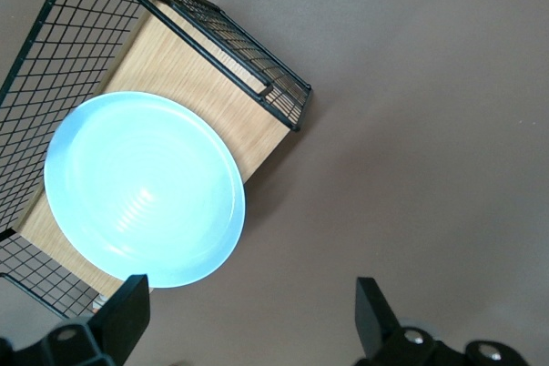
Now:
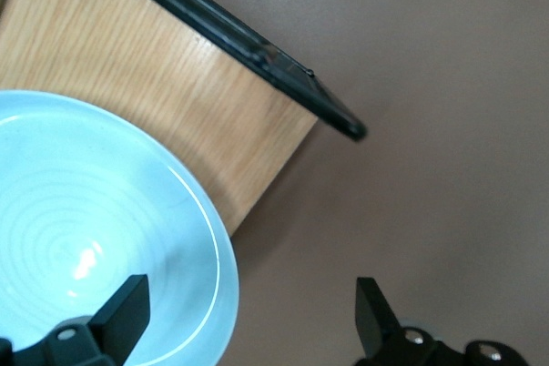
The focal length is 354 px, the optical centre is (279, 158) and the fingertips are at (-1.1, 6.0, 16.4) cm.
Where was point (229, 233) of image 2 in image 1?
[243, 181]
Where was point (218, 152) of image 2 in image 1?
[240, 134]
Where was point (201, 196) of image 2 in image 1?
[229, 158]
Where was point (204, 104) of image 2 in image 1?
[235, 106]
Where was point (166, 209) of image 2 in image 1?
[207, 165]
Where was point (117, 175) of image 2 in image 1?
[182, 142]
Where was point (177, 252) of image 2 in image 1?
[211, 190]
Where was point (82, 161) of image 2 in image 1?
[163, 132]
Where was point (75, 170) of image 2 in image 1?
[158, 137]
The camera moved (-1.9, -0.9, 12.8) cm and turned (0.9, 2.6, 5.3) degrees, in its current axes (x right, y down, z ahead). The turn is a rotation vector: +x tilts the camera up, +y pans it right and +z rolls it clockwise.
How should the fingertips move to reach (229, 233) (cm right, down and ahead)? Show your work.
Match in image 1: (243, 181)
Lens distortion: small
Without the rotation = (243, 181) rotated by (-0.9, -2.6, -5.3) degrees = (229, 191)
Parallax in y = 191 - 233 = -42 px
Pixels from centre = 191 - 158 = 33 px
Depth = (focal length · move down - pixels from centre · move ahead) / parallax = (354 · (-0.9) - 33 · 12.8) / (-42) = (-318.6 - 422.4) / (-42) = -741 / (-42) = 17.6 cm
Right of the camera = (x - centre x) · depth / focal length = (229 - 279) · 17.6 / 354 = -2.5 cm
Down from the camera = (y - centre y) · depth / focal length = (233 - 158) · 17.6 / 354 = 3.7 cm
From the fingertips = (right, down, depth) - fingertips = (-2.5, 3.7, 17.6) - (-1.1, 6.0, 16.4) = (-1.4, -2.3, 1.2) cm
Between the fingers? no
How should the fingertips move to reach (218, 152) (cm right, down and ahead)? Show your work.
Match in image 1: (240, 134)
Lens distortion: small
Without the rotation = (240, 134) rotated by (-0.9, -2.6, -5.3) degrees = (222, 144)
Parallax in y = 144 - 152 = -8 px, too small to triangulate
Depth by eye ≈ 17.1 cm
Right of the camera = (x - centre x) · depth / focal length = (218 - 279) · 17.1 / 354 = -2.9 cm
Down from the camera = (y - centre y) · depth / focal length = (152 - 158) · 17.1 / 354 = -0.3 cm
From the fingertips = (right, down, depth) - fingertips = (-2.9, -0.3, 17.1) - (-1.1, 6.0, 16.4) = (-1.8, -6.3, 0.7) cm
Between the fingers? no
